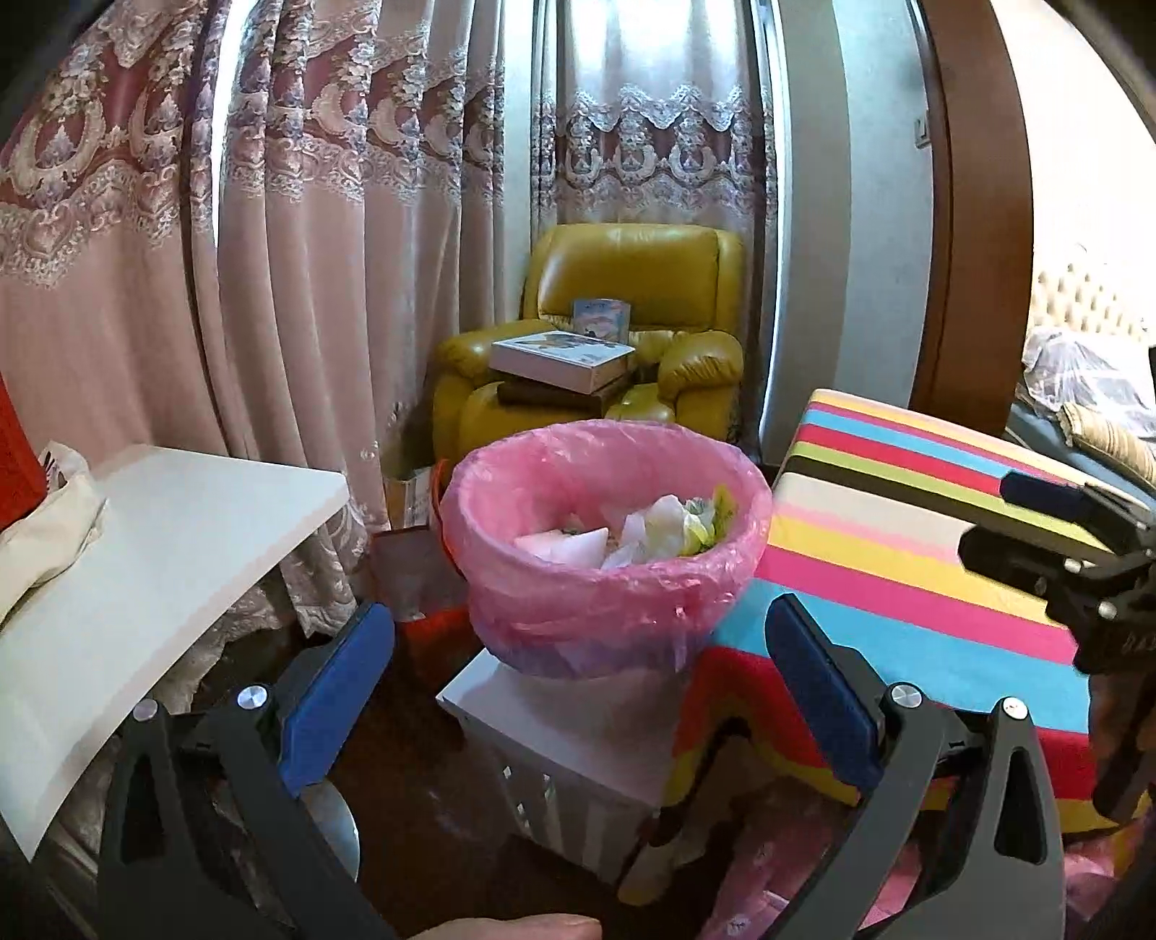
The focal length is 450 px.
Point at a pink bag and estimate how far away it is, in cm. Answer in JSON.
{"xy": [560, 621], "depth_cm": 25.7}
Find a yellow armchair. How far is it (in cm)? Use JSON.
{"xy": [680, 275], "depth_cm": 147.5}
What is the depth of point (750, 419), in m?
1.900
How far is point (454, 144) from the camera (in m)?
1.124
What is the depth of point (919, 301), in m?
0.748
